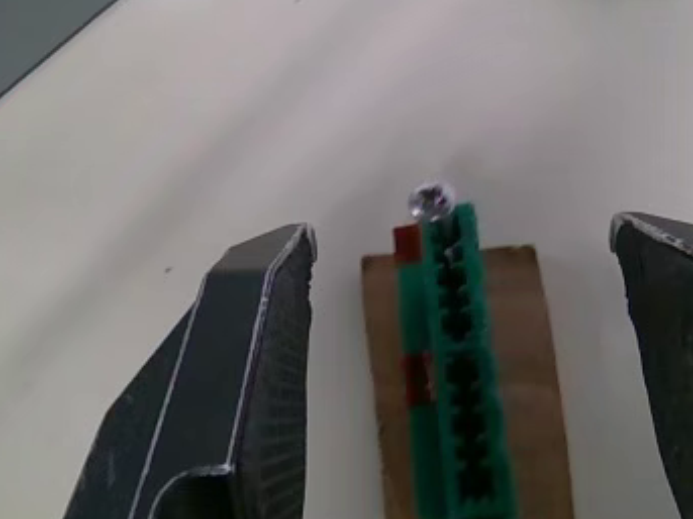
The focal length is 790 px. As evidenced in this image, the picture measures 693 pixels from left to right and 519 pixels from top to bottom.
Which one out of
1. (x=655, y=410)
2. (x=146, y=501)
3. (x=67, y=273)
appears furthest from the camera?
(x=67, y=273)

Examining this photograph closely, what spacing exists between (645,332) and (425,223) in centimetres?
3.1

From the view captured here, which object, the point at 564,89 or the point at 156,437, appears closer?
the point at 156,437

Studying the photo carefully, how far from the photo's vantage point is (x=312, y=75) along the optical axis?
134 mm

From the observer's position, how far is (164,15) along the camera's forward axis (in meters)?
0.143

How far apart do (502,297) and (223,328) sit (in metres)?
0.050

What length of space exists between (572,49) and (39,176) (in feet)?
0.296

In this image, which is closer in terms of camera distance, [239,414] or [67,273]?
[239,414]

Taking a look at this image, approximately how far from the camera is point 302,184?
12.5 centimetres

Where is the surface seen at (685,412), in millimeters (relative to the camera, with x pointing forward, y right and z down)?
(77, 33, 15)

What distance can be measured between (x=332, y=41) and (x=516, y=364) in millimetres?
65

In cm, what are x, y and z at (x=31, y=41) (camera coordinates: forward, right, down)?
(14.4, -5.6, -3.9)

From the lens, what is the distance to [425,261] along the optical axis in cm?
10.5

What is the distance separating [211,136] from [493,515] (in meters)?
0.075

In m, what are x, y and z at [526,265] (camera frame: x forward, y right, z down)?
(0.113, 0.026, 0.001)

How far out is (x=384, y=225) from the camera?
0.120 meters

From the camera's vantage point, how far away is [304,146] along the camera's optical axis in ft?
0.421

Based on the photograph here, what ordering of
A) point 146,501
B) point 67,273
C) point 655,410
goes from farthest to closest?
point 67,273
point 655,410
point 146,501

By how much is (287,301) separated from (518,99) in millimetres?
63

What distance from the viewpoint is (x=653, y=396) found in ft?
0.289

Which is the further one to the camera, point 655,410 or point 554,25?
point 554,25

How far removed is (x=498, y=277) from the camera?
0.112 meters

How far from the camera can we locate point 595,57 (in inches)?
5.11
